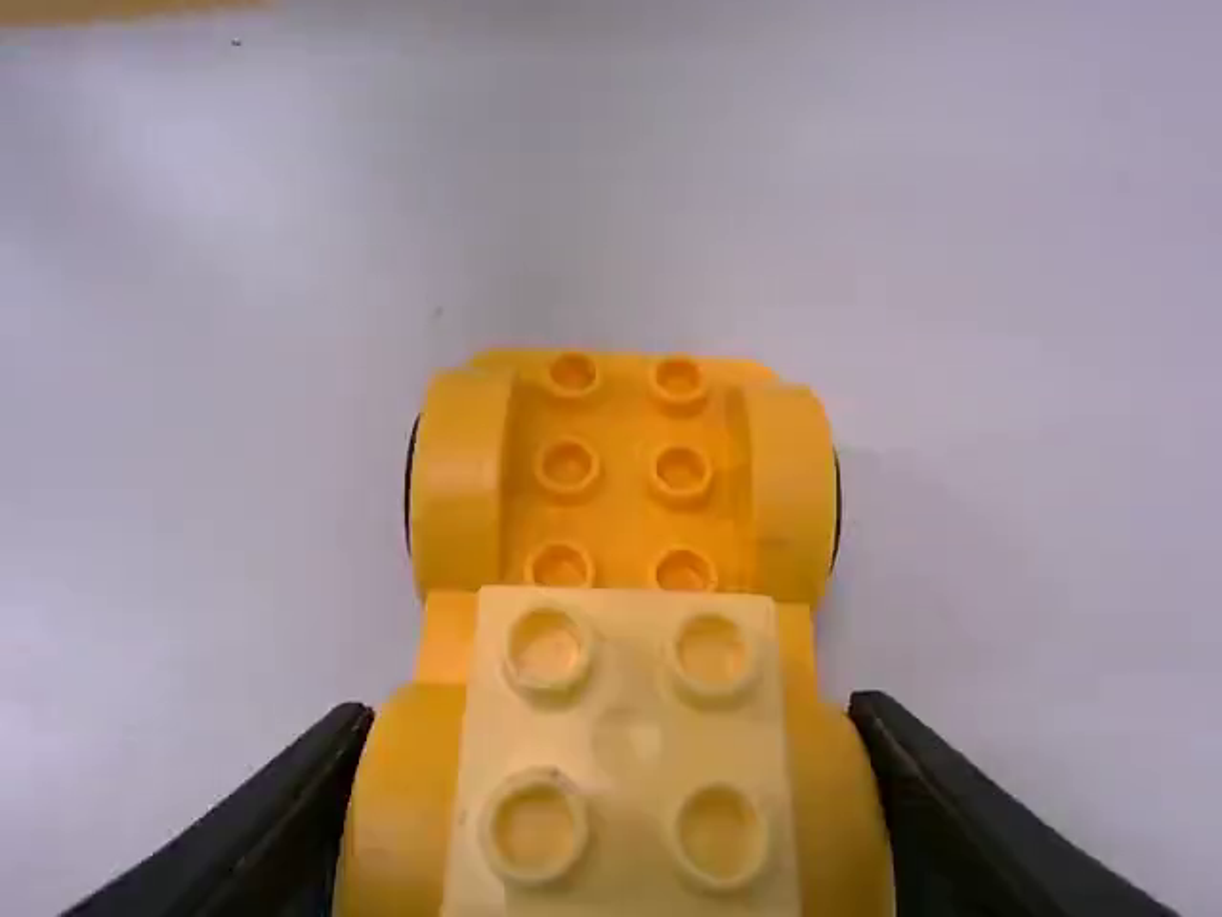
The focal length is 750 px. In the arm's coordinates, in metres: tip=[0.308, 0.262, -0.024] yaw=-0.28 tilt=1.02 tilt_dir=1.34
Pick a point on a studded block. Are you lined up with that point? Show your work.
Studded block: at (623, 767)
Spot straight below the gripper: (618, 742)
Error right in the image ≈ 0.002 m
Error up in the image ≈ -0.008 m
Image right, in the arm's axes = (cos(yaw), sin(yaw)) = (cos(-0.28), sin(-0.28)) = (0.961, -0.276)
Image up, in the arm's axes = (-sin(yaw), cos(yaw)) = (0.276, 0.961)
Move = error right × image right + error up × image up = 0.002 × (0.961, -0.276) + (-0.008) × (0.276, 0.961) = (0.000, -0.008) m
New position = tip + move = (0.308, 0.262) + (0.000, -0.008) = (0.308, 0.254) m
Length of the move = √(0.000² + (-0.008)²) = 0.008 m
Lined up (within 0.02 m)? 0.008 < 0.02, so yes
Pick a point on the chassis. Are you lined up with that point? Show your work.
Chassis: at (627, 423)
Spot straight below the gripper: (618, 742)
Error right in the image ≈ 0.003 m
Error up in the image ≈ 0.038 m
Image right, in the arm's axes = (cos(yaw), sin(yaw)) = (cos(-0.28), sin(-0.28)) = (0.961, -0.276)
Image up, in the arm's axes = (-sin(yaw), cos(yaw)) = (0.276, 0.961)
Move = error right × image right + error up × image up = 0.003 × (0.961, -0.276) + 0.038 × (0.276, 0.961) = (0.013, 0.036) m
New position = tip + move = (0.308, 0.262) + (0.013, 0.036) = (0.321, 0.298) m
Length of the move = √(0.013² + 0.036²) = 0.038 m
Lined up (within 0.02 m)? 0.038 ≥ 0.02, so no
